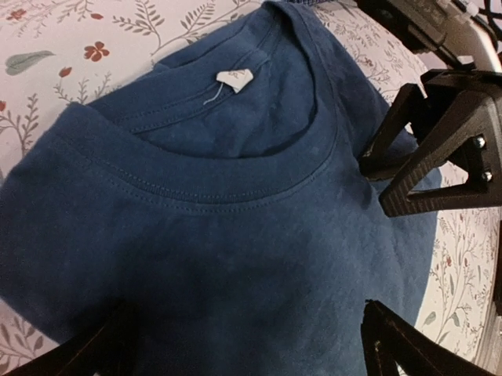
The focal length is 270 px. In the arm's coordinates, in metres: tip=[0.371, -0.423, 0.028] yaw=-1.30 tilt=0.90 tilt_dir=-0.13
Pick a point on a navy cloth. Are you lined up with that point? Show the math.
Navy cloth: pixel (225, 215)
Spot straight below the gripper: (235, 315)
Offset right in the image ≈ -0.005 m
Offset up in the image ≈ 0.045 m
Image right, in the arm's axes = (cos(yaw), sin(yaw)) = (cos(-1.30), sin(-1.30)) = (0.267, -0.964)
Image up, in the arm's axes = (-sin(yaw), cos(yaw)) = (0.964, 0.267)
Move = offset right × image right + offset up × image up = -0.005 × (0.267, -0.964) + 0.045 × (0.964, 0.267) = (0.042, 0.017) m
Goal = tip + move = (0.371, -0.423) + (0.042, 0.017) = (0.413, -0.406) m
Length of the move = √(0.042² + 0.017²) = 0.045 m
Lined up (within 0.02 m)? 0.045 ≥ 0.02, so no
